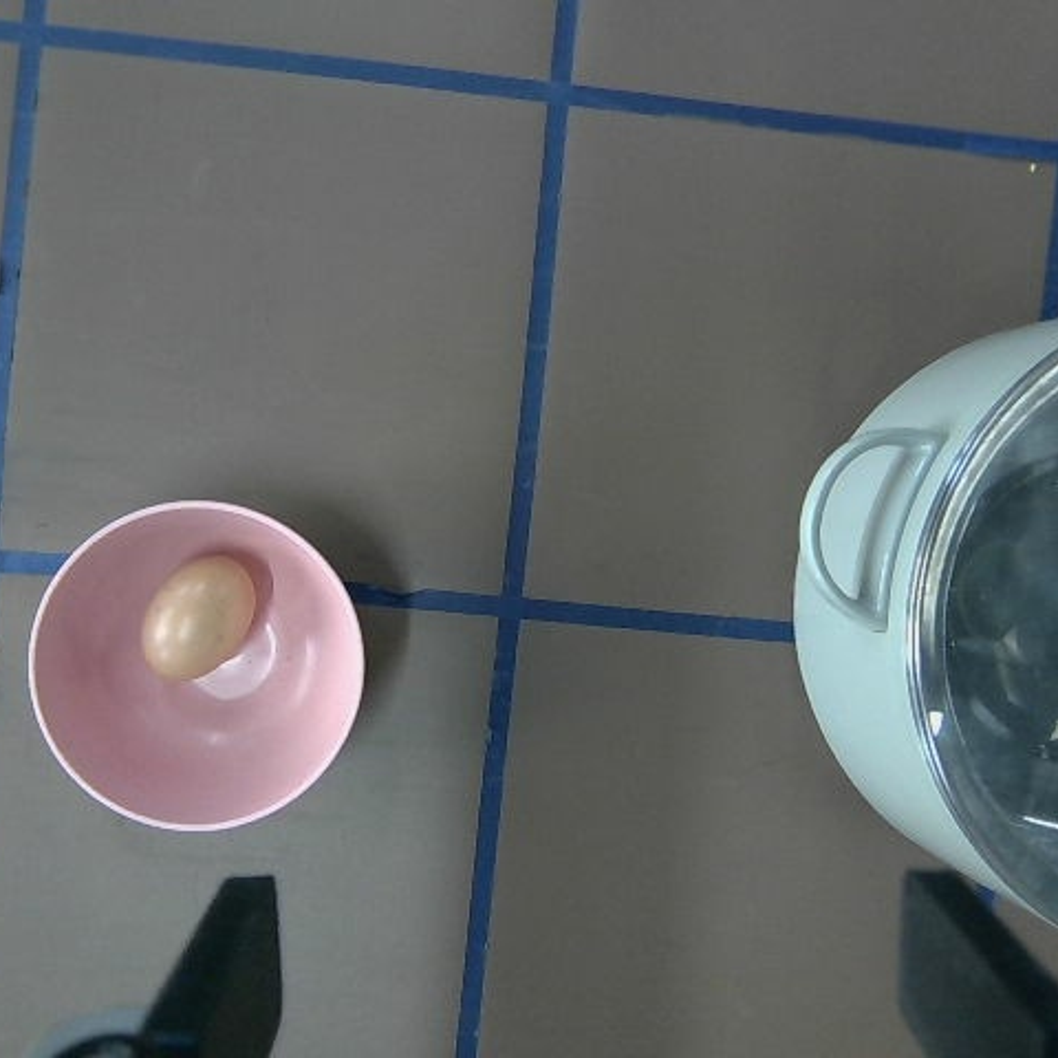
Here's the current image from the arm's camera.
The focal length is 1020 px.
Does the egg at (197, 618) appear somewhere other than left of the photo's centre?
no
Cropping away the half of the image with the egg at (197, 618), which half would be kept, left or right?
right
